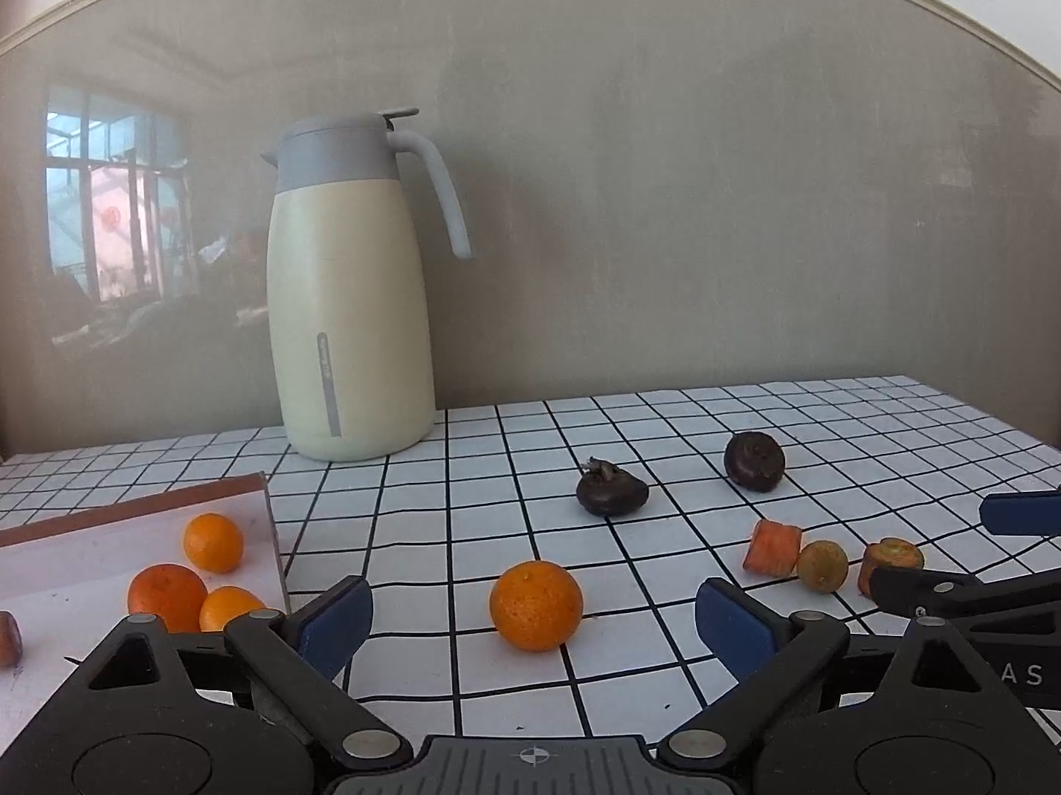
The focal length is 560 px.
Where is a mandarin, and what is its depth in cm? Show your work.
Pixel: (537, 602)
Edge pixels: (489, 606), (582, 606)
Size in pixels = 582 - 489 = 93 px
Real size: about 3.9 cm
Distance from the camera = focal length * real size / size in pixels = 560 * 3.9 / 93 = 23.5 cm
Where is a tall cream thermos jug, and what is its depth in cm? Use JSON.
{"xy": [347, 310], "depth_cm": 38.5}
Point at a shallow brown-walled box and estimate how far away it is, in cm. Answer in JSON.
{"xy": [74, 559], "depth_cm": 24.8}
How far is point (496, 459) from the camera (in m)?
0.422
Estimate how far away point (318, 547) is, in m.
0.313
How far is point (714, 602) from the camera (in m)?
0.131
